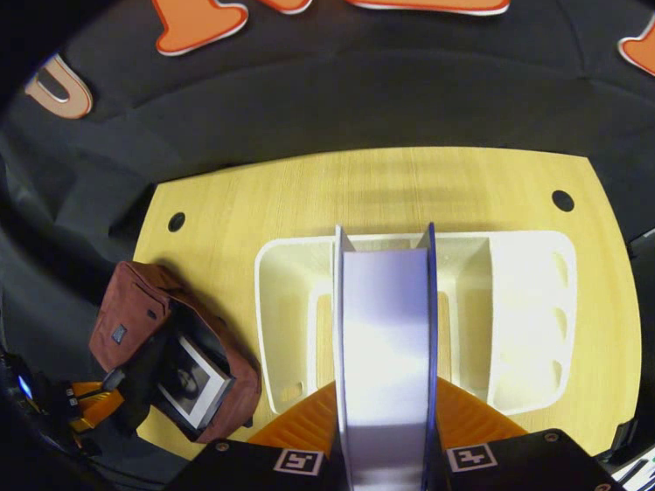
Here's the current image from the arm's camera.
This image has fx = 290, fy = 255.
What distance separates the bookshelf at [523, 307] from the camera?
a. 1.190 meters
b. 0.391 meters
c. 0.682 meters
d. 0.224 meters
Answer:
d. 0.224 meters
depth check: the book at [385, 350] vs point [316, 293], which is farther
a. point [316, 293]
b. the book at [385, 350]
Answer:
a. point [316, 293]
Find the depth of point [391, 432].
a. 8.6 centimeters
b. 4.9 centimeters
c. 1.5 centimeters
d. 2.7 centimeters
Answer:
a. 8.6 centimeters
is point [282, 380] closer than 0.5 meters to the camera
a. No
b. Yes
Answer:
b. Yes
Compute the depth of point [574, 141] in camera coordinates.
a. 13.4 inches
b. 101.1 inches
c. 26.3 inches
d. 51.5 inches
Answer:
a. 13.4 inches
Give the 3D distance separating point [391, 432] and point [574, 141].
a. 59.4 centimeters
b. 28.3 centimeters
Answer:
a. 59.4 centimeters
